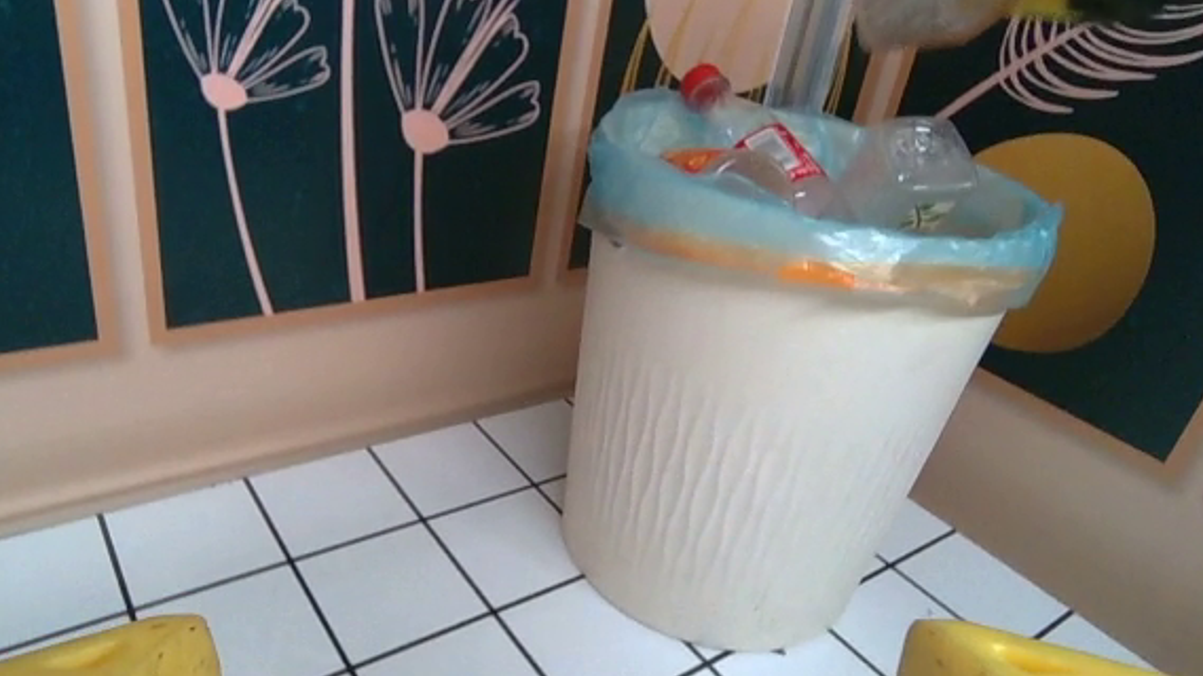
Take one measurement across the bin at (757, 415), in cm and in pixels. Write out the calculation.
Actual span ≈ 22.7 cm
Edge pixels: (583, 325), (904, 506)
Span in pixels = sqrt((904 - 583)^2 + (506 - 325)^2) = 369 px
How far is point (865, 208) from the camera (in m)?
0.528
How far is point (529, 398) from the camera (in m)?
0.803
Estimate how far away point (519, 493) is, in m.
0.658
